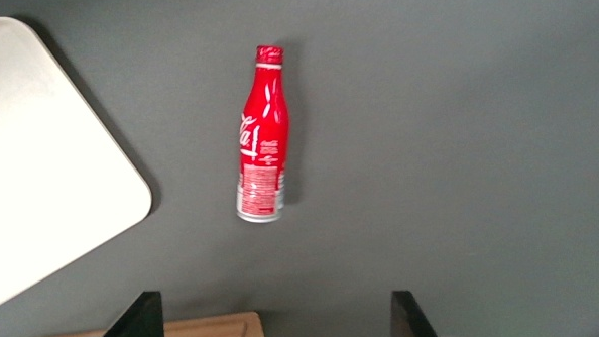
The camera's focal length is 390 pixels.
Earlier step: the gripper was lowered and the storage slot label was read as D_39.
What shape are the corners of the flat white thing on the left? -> Rounded
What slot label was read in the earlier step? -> D_39
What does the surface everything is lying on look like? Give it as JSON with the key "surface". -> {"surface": "plain, flat grey surface"}
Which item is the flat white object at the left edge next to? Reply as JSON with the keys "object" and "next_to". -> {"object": "flat white object", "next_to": "red bottle"}
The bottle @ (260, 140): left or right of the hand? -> left
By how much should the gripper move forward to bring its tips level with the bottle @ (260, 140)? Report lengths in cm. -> 25.2 centimetres
